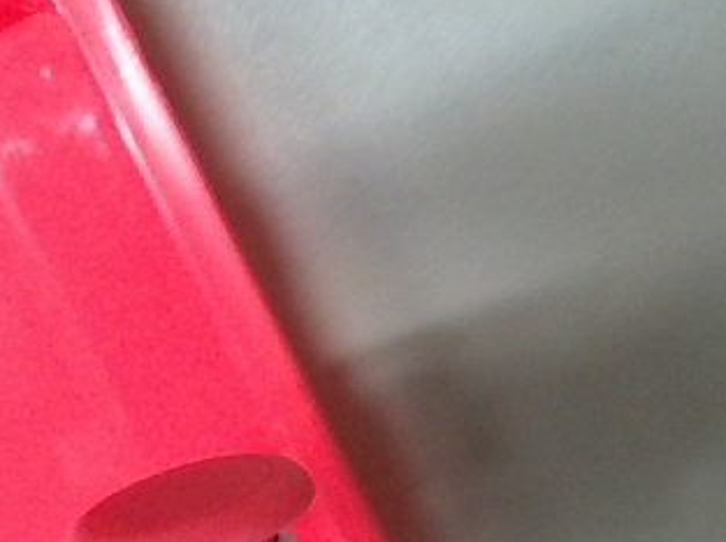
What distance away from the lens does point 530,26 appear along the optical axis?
241 mm

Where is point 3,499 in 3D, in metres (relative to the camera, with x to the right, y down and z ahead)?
(-0.124, 0.079, 0.298)

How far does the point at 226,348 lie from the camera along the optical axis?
0.272m

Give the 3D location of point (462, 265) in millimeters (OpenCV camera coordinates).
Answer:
(28, -1, 258)

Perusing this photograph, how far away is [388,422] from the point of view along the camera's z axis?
0.273 m

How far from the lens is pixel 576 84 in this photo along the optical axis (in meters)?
0.243

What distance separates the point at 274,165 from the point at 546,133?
0.246 feet

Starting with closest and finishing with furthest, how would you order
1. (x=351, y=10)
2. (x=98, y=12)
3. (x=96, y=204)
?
(x=98, y=12)
(x=351, y=10)
(x=96, y=204)

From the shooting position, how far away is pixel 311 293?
26.6 cm

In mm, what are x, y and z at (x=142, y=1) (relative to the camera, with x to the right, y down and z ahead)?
(-61, -74, 252)

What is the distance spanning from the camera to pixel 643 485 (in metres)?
0.267

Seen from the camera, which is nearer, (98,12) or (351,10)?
(98,12)

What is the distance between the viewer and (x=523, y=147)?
248mm

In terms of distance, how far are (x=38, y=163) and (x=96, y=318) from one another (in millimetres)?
49

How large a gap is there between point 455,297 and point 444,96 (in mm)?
56

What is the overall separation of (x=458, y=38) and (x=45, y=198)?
0.128 m

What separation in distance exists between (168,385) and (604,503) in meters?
0.139

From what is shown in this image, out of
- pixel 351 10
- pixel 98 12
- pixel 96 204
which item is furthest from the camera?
pixel 96 204

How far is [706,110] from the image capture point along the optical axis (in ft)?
0.786

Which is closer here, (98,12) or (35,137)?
(98,12)

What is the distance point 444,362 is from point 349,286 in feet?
0.118

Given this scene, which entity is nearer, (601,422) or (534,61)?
(534,61)

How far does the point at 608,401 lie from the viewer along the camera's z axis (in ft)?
0.860
